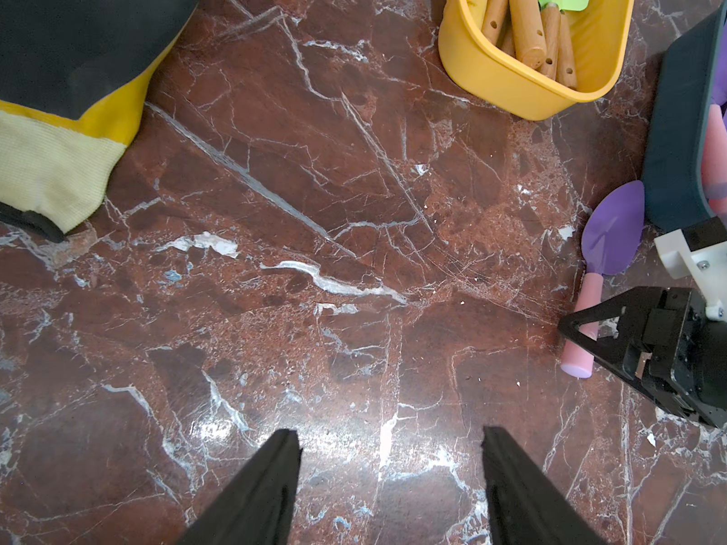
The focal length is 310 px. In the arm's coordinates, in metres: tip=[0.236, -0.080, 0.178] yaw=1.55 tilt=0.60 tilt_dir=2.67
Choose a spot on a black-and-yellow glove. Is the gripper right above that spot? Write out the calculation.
Black-and-yellow glove: pixel (48, 118)
Going straight down, the gripper lands at: (331, 348)
Offset right in the image: about -0.189 m
Offset up in the image: about 0.153 m
Image right, in the arm's axes = (cos(yaw), sin(yaw)) = (cos(1.55), sin(1.55)) = (0.021, 1.000)
Image up, in the arm's axes = (-sin(yaw), cos(yaw)) = (-1.000, 0.021)
Move = offset right * image right + offset up * image up = -0.189 * (0.021, 1.000) + 0.153 * (-1.000, 0.021) = (-0.157, -0.186) m
New position = tip + move = (0.236, -0.080) + (-0.157, -0.186) = (0.079, -0.266) m
Length of the move = sqrt((-0.157)^2 + (-0.186)^2) = 0.243 m
Lined up (within 0.02 m)? 0.243 >= 0.02, so no
